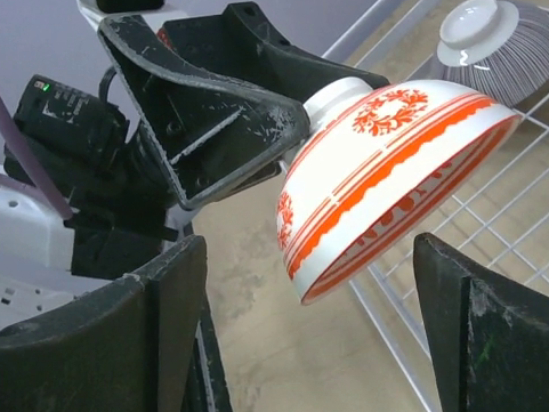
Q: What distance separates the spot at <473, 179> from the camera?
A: It's roughly 39.1 cm from the lens.
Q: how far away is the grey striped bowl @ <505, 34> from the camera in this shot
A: About 33.2 cm from the camera.
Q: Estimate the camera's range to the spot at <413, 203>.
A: That's 14.6 cm.
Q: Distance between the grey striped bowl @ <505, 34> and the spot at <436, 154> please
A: It comes to 26.8 cm.
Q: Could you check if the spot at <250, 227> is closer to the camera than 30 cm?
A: Nope
